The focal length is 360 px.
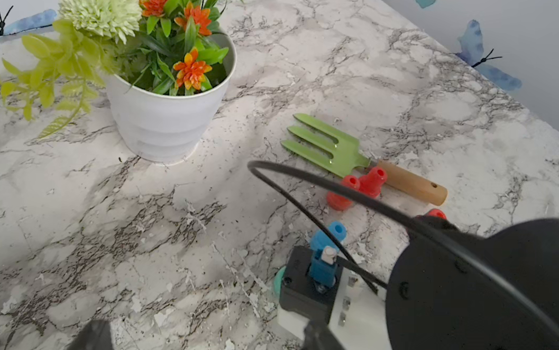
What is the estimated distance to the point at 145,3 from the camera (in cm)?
26.6

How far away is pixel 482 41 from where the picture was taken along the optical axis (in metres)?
0.742

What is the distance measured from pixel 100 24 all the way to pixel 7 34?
301 mm

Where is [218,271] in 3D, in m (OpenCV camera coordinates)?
(-0.060, 0.083, 0.339)

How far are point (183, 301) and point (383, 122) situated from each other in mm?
362

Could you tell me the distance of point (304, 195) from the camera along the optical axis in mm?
420

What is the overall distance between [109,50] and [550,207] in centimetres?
57.3

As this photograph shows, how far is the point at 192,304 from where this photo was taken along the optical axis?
0.316m

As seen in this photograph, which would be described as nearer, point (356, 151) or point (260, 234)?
point (260, 234)

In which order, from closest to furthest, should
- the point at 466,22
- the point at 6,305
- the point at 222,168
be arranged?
the point at 6,305, the point at 222,168, the point at 466,22

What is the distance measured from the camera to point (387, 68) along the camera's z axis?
61.6 cm

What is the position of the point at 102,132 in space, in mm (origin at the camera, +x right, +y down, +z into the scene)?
(-197, -43, 364)

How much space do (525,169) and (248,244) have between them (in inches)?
16.97

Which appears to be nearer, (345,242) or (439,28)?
(345,242)

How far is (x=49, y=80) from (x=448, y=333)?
24.6cm

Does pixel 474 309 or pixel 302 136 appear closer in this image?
pixel 474 309

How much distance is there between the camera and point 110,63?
0.258 m

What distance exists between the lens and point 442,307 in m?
0.131

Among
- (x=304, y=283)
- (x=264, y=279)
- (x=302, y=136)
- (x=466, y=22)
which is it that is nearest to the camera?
(x=304, y=283)

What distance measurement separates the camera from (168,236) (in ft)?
1.105

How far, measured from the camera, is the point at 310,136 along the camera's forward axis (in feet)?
1.535

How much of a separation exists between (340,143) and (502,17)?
17.69 inches

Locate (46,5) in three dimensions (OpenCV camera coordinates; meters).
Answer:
(-0.320, -0.218, 0.416)
